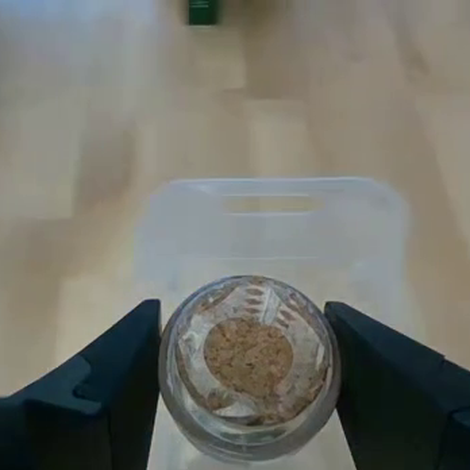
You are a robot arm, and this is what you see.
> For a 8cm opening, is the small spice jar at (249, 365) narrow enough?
Yes.
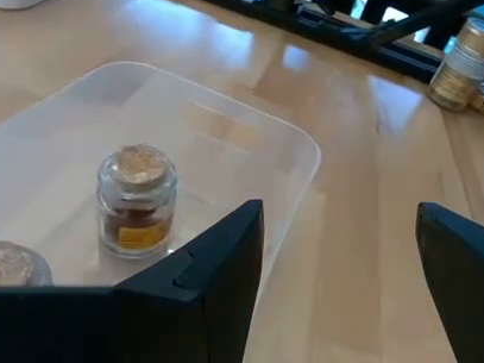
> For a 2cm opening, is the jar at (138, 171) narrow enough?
No.
